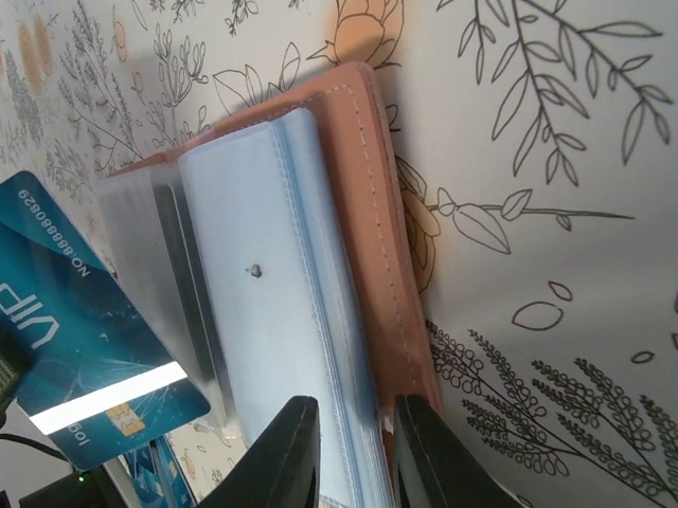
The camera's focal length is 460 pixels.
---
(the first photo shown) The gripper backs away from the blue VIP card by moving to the right.
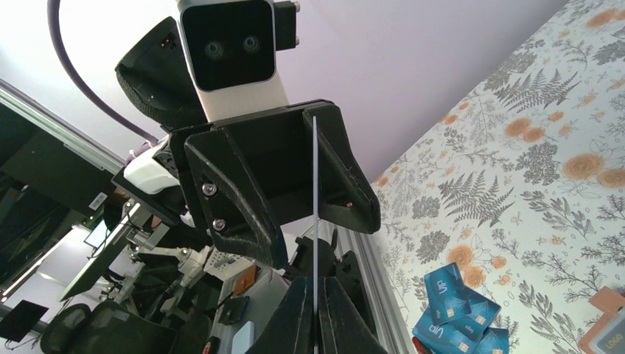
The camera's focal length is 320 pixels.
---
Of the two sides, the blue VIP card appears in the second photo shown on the right.
